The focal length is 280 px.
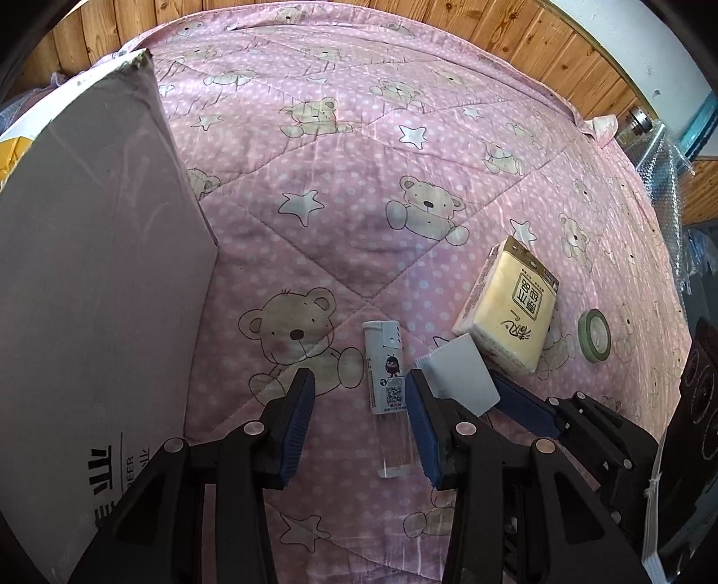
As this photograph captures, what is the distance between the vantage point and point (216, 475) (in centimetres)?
6.3

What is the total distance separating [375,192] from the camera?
0.175m

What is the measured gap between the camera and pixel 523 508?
5.3 cm

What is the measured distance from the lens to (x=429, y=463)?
73mm

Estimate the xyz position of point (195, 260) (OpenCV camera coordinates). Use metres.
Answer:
(-0.076, -0.020, 0.111)

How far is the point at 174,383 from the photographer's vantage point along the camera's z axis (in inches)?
3.89

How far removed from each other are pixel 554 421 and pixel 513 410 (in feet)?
0.085

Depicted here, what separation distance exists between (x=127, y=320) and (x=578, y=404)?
0.684ft

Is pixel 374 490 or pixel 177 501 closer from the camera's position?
pixel 177 501

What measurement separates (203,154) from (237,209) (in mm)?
68

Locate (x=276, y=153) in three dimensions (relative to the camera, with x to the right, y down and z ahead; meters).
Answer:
(-0.060, -0.108, 0.171)

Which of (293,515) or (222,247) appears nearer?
(293,515)

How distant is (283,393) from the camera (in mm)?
128

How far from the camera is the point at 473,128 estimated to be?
0.235 metres

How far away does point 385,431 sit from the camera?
0.131 meters

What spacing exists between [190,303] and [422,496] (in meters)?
0.156

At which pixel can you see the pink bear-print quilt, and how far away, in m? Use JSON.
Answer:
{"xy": [359, 179], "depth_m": 0.176}

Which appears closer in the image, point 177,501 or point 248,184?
point 177,501
